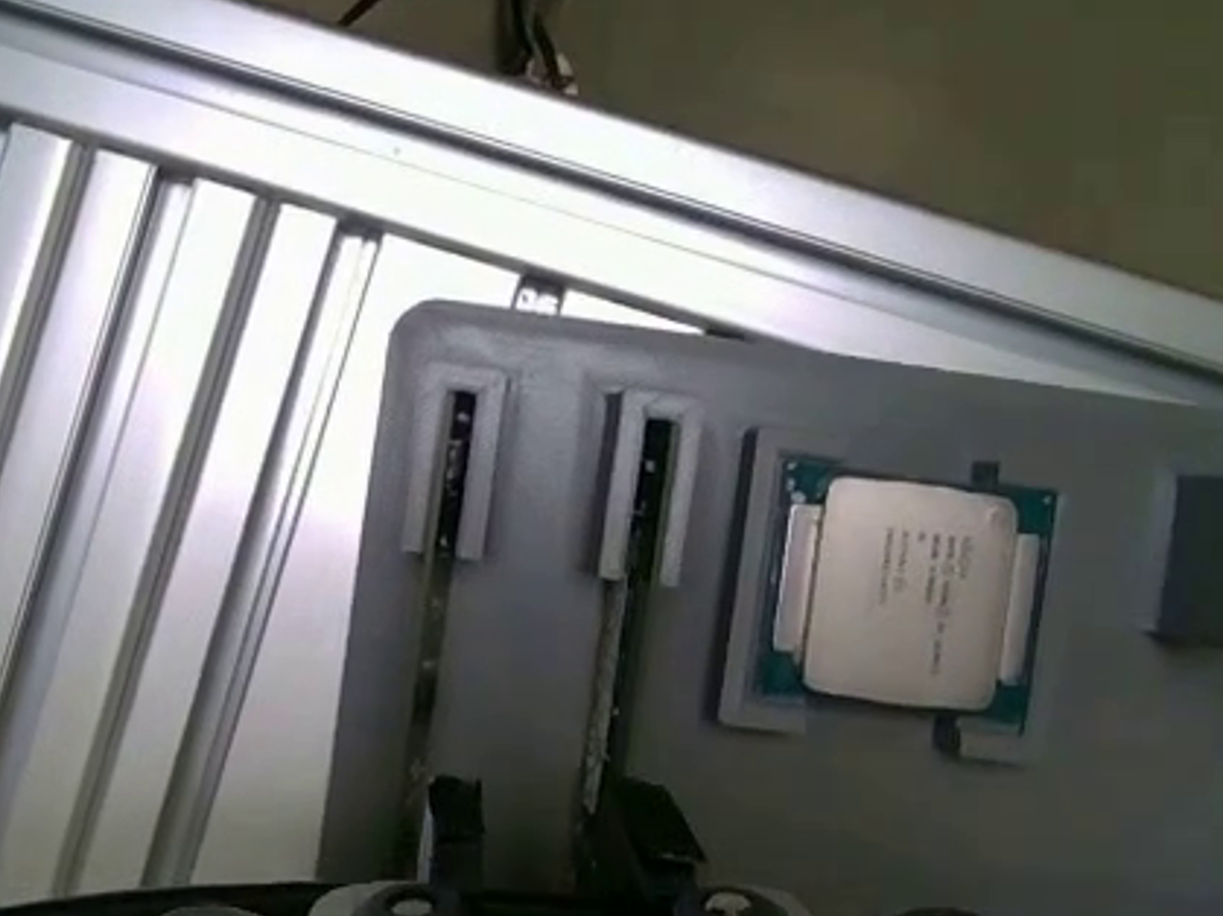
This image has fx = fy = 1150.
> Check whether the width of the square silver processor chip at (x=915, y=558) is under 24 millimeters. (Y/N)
N
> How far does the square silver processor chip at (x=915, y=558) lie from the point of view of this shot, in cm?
About 22 centimeters.
